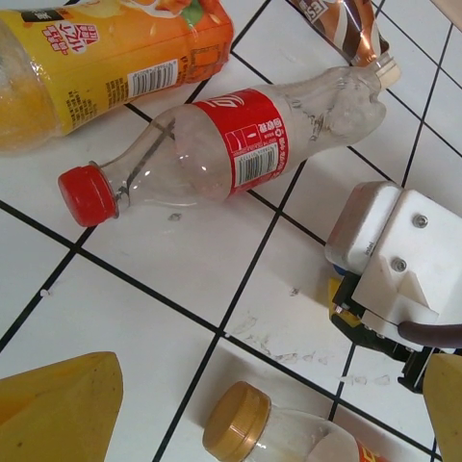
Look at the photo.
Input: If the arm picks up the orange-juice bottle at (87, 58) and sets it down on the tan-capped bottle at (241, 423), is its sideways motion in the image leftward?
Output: no
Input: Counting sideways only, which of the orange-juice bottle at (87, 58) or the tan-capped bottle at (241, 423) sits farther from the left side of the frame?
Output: the tan-capped bottle
